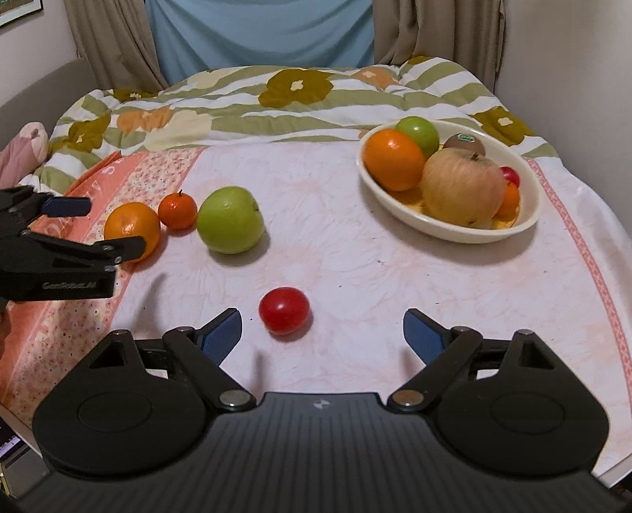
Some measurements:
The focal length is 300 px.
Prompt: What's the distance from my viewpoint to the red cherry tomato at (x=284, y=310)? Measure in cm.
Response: It's 18.2 cm away.

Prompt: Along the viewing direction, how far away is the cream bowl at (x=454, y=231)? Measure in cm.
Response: Roughly 20.4 cm from the viewpoint.

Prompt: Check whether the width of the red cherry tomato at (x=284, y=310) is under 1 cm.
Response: No.

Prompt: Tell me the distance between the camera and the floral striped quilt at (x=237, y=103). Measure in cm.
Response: Roughly 88.6 cm from the viewpoint.

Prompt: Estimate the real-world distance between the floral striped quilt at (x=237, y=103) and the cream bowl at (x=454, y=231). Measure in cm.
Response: About 90.9 cm, straight-line.

